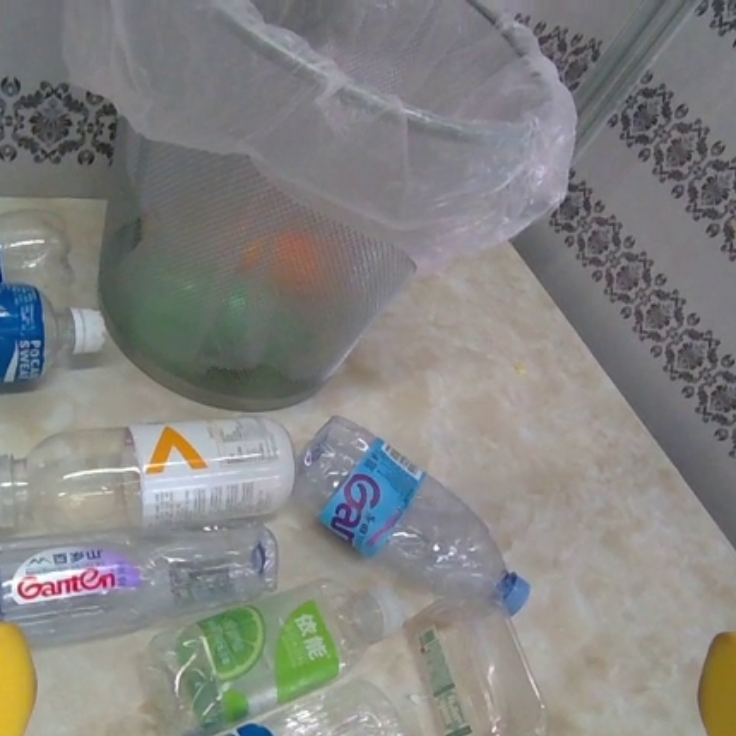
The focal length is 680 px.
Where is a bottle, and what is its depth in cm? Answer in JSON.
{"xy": [74, 586], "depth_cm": 34.9}
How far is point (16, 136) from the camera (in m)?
0.513
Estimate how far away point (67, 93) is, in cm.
50.4
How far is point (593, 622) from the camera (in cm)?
56.2
